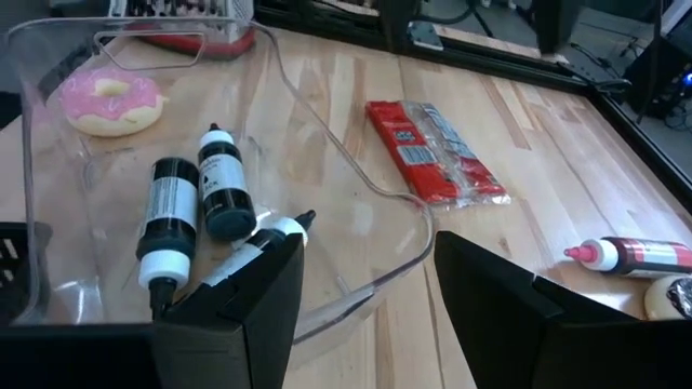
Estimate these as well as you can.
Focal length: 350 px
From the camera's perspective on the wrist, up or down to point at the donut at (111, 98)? up
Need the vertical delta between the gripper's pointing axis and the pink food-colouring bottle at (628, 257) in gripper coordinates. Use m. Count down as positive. 0.105
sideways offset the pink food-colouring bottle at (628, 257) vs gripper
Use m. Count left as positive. -0.237
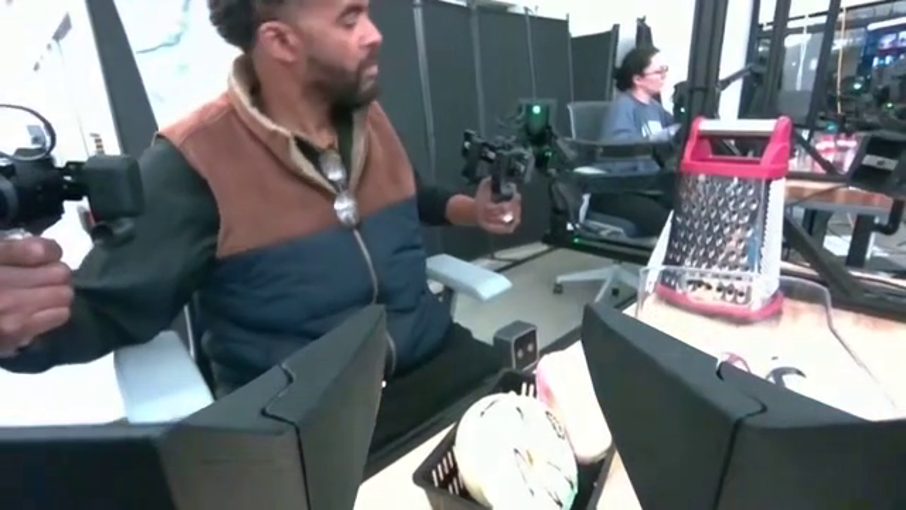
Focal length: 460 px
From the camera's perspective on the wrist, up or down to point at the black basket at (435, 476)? down
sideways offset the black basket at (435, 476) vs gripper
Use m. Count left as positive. 0.022
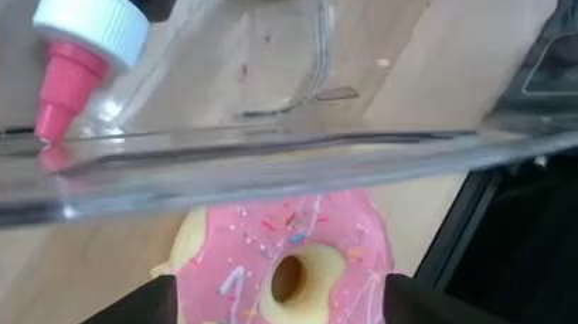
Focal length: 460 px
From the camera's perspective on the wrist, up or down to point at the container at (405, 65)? up
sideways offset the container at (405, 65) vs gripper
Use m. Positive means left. -0.061
